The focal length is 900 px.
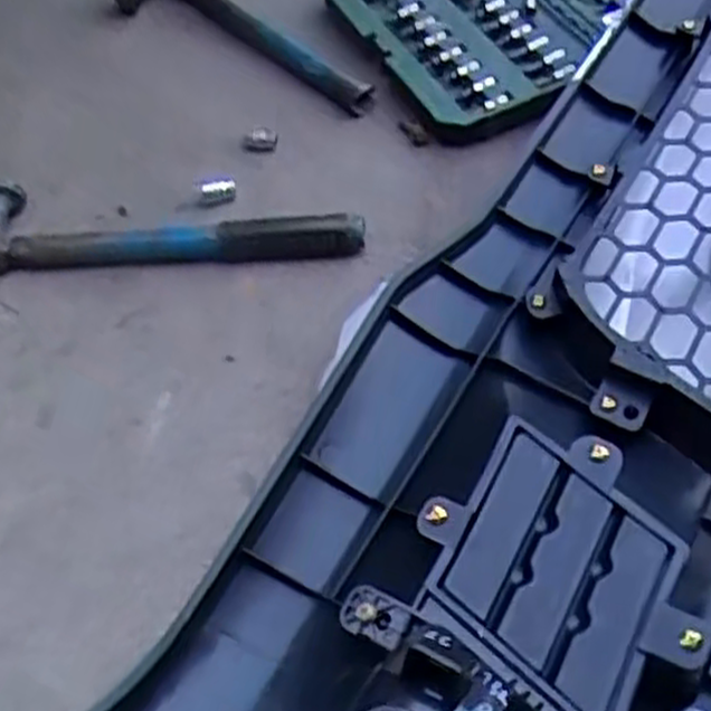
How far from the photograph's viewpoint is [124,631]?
498mm

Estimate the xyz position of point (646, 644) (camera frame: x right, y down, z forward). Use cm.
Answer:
(12.9, 12.8, 39.2)

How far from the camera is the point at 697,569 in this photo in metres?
0.46

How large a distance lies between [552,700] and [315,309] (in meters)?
0.32

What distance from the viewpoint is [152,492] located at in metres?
0.56

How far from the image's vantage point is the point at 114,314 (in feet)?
2.12

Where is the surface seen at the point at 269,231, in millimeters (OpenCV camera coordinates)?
(-62, -89, 649)

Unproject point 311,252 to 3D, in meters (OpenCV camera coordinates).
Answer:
(-0.032, -0.075, 0.647)

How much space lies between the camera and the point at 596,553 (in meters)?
0.43

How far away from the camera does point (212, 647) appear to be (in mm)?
431

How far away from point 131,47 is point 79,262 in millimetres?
291

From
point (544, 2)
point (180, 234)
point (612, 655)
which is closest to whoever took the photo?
point (612, 655)

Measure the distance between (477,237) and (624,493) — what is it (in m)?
0.22

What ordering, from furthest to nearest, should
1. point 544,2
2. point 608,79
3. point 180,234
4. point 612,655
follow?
1. point 544,2
2. point 608,79
3. point 180,234
4. point 612,655

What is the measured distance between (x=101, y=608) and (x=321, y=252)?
0.28 metres

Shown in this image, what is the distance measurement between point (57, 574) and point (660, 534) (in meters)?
0.34

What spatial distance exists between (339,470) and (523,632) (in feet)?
0.45

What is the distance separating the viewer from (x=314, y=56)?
805mm

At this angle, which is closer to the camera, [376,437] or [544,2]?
[376,437]

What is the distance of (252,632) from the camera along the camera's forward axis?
44.2 cm

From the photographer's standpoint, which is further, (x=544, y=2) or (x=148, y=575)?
(x=544, y=2)

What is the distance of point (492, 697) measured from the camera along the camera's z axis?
348mm

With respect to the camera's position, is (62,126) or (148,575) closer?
(148,575)
